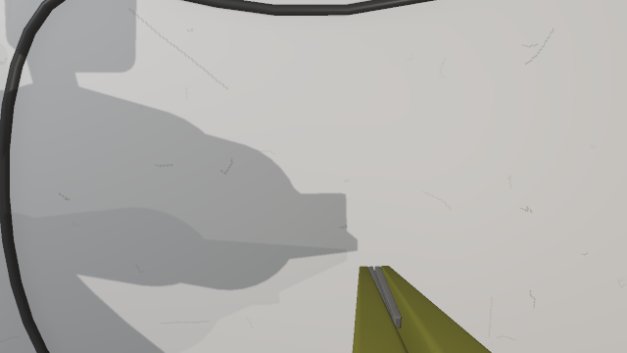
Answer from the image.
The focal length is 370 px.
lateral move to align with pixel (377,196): Right by 4 millimeters
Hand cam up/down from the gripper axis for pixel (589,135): Up
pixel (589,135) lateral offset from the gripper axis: Right by 95 millimeters
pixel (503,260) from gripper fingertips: 66 millimeters
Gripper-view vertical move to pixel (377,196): Up
